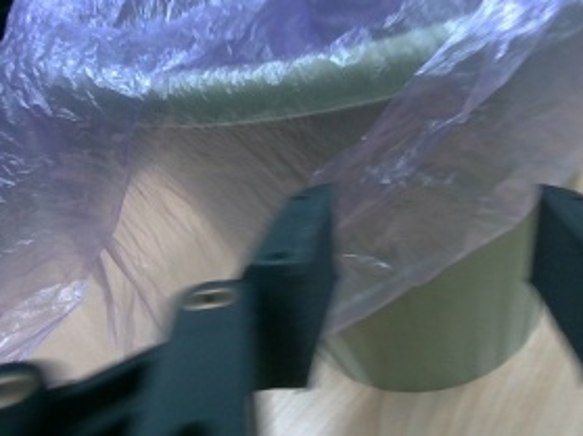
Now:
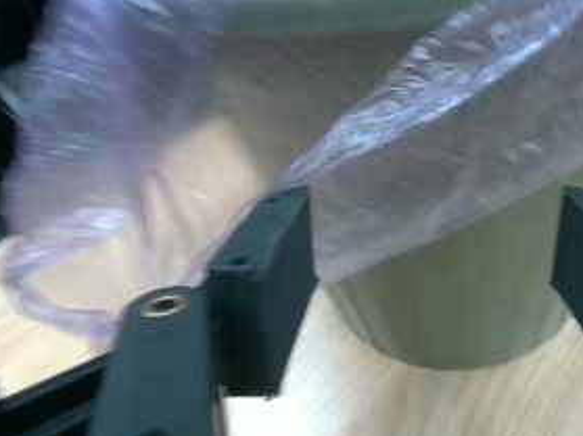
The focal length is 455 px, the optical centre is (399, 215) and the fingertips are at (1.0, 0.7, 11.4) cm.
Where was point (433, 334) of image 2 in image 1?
[399, 361]
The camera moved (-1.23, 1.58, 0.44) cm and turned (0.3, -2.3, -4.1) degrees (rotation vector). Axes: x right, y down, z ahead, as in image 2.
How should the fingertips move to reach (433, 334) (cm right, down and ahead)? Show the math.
Match in image 1: (399, 361)
Lens distortion: small
With the camera's turn undone = (399, 361) rotated by (-0.3, 2.3, 4.1) degrees = (407, 364)
Disparity in y = 364 - 334 = 30 px
Pixels from centre = 364 - 215 = 149 px
Depth = (focal length · move down - pixels from centre · move ahead) / disparity = (455 · 1.58 - 149 · 0.44) / 30 = (718.9 - 65.56) / 30 = 653.34 / 30 = 21.8 cm
Right of the camera = (x - centre x) · depth / focal length = (433 - 399) · 21.8 / 455 = 1.6 cm
Down from the camera = (y - centre y) · depth / focal length = (334 - 215) · 21.8 / 455 = 5.7 cm
From the fingertips = (right, down, depth) - fingertips = (1.6, 5.7, 21.8) - (1.0, 0.7, 11.4) = (0.6, 5.0, 10.4) cm
Would closing now pinch that exact spot? no
